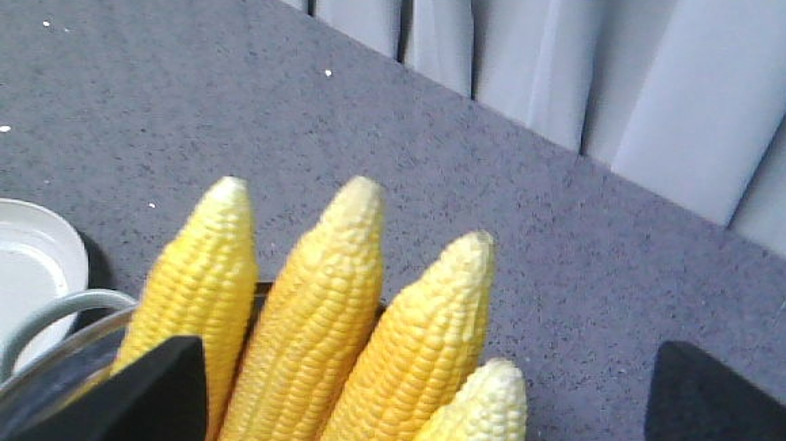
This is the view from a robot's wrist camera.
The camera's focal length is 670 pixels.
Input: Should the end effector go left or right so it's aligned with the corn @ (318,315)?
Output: left
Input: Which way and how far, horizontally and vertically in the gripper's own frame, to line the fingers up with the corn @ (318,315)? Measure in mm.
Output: left: 44 millimetres, down: 57 millimetres
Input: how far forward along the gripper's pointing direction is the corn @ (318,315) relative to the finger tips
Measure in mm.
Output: 128 millimetres
